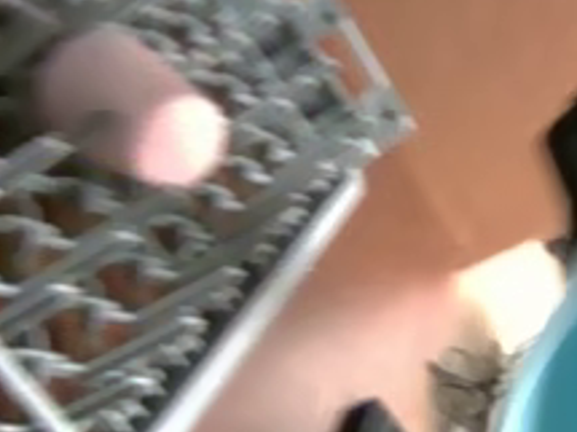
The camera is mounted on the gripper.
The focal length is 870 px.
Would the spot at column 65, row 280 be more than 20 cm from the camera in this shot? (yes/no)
Yes.
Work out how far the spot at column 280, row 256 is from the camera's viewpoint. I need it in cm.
66.0 cm.
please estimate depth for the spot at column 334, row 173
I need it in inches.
29.6 in.
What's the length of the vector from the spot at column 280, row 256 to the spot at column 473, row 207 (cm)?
40.4 cm.
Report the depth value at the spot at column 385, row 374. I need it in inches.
30.1 in.
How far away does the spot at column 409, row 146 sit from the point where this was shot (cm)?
98.6 cm.
